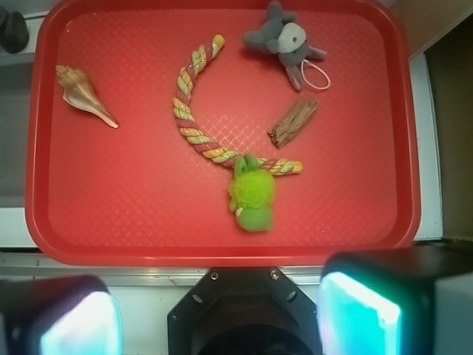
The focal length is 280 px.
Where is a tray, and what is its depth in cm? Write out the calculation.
Pixel: (137, 235)
Edge pixels: (30, 129), (414, 129)
Size in pixels = 414 - 30 = 384 px
Actual size ≈ 40.3 cm
Depth = focal length * actual size / size in pixels = 280 * 40.3 / 384 = 29.4 cm
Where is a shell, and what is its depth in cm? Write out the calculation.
Pixel: (81, 93)
Edge pixels: (72, 106), (94, 91)
Size in pixels = sqrt((94 - 72)^2 + (106 - 91)^2) = 27 px
Actual size ≈ 2.6 cm
Depth = focal length * actual size / size in pixels = 280 * 2.6 / 27 = 27.0 cm
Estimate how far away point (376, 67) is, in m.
0.295
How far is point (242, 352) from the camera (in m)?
0.191
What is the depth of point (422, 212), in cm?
29.1
